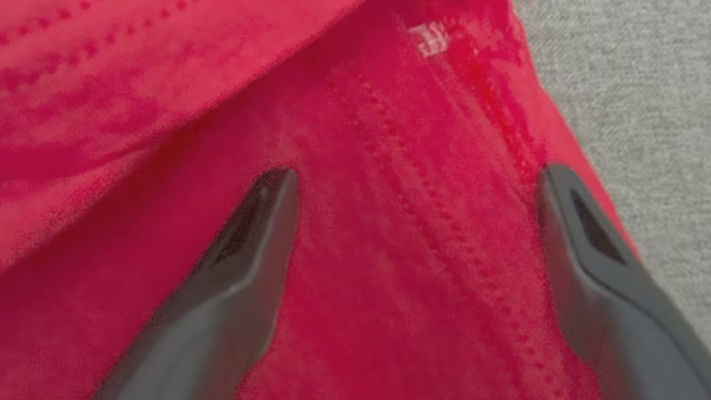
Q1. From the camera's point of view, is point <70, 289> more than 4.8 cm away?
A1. yep

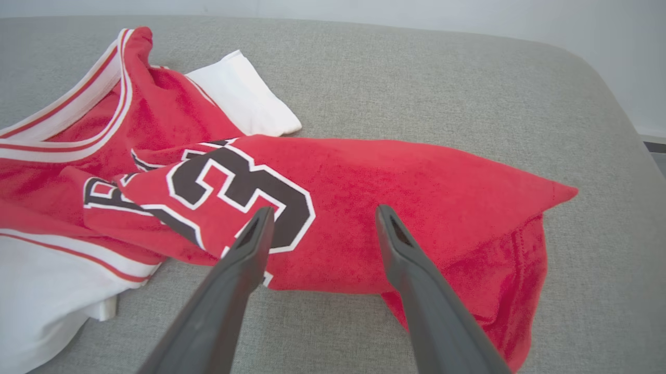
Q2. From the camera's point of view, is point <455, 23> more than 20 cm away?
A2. yep

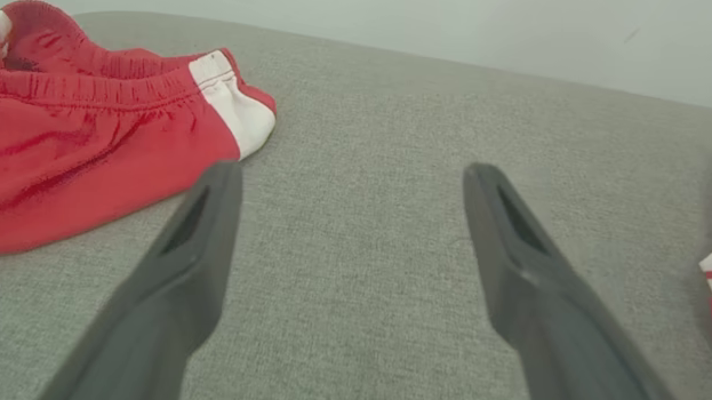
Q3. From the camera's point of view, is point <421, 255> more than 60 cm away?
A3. nope

